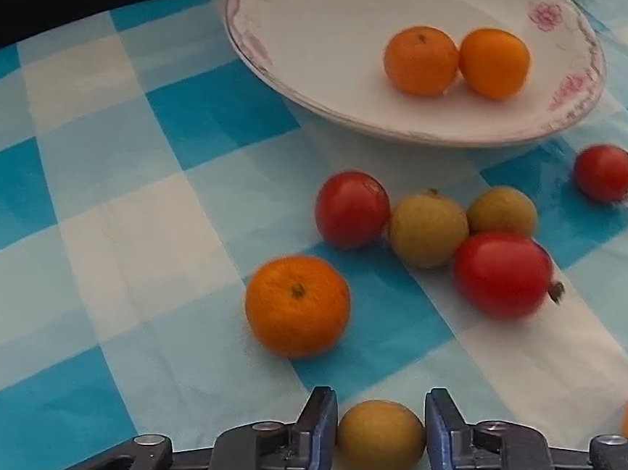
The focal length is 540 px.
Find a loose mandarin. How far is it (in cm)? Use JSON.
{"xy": [297, 305], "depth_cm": 15.9}
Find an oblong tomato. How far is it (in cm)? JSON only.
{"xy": [502, 274], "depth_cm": 18.0}
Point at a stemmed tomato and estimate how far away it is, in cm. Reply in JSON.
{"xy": [605, 173], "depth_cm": 21.6}
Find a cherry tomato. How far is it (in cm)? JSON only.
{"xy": [352, 209], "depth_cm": 18.3}
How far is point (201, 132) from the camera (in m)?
0.217
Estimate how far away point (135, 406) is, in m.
0.156
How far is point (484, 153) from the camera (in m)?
0.235
